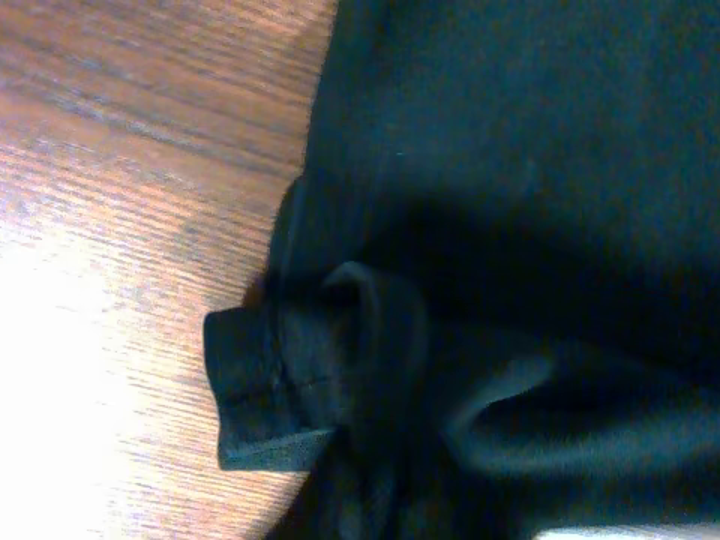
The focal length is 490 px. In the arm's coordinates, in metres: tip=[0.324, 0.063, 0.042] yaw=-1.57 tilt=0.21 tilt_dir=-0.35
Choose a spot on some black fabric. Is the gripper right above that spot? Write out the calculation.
Black fabric: at (548, 347)
Where the gripper would land: (375, 338)
Offset right in the image ~ 0.053 m
Offset up in the image ~ -0.004 m
Image right, in the arm's axes = (cos(yaw), sin(yaw)) = (cos(-1.57), sin(-1.57)) = (0.001, -1.000)
Image up, in the arm's axes = (-sin(yaw), cos(yaw)) = (1.000, 0.001)
Move = offset right * image right + offset up * image up = 0.053 * (0.001, -1.000) + (-0.004) * (1.000, 0.001) = (-0.004, -0.053) m
New position = tip + move = (0.324, 0.063) + (-0.004, -0.053) = (0.320, 0.010) m
Distance to move = sqrt((-0.004)**2 + (-0.053)**2) = 0.053 m
Lined up (within 0.02 m)? 0.053 >= 0.02, so no
